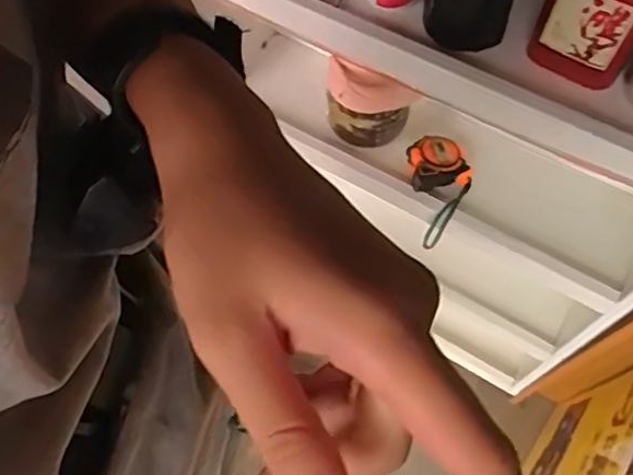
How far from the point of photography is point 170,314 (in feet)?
1.06

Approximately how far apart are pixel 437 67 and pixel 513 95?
71mm

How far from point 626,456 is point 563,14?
1.726 ft

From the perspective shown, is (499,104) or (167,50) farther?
(499,104)

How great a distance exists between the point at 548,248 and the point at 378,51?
33.7cm

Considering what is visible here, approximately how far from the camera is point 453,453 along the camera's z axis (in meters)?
0.15

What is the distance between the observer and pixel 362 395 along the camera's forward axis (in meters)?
0.18

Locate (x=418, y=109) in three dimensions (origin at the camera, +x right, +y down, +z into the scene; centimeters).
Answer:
(11.7, -14.8, 73.0)

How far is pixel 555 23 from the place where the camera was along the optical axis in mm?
531

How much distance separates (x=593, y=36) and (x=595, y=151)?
96 mm

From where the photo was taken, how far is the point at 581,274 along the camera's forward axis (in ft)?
2.44

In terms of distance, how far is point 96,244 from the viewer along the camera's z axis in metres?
0.25

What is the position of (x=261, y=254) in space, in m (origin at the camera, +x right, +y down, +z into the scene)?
(-0.015, 0.004, 0.170)

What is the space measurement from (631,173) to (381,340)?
473 millimetres

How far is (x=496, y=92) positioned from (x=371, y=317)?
45.2 centimetres

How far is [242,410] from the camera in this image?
0.17m

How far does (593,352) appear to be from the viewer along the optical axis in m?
0.92

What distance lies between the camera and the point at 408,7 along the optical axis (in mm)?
609

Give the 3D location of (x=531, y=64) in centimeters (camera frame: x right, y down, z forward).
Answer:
(19.8, -16.1, 58.5)
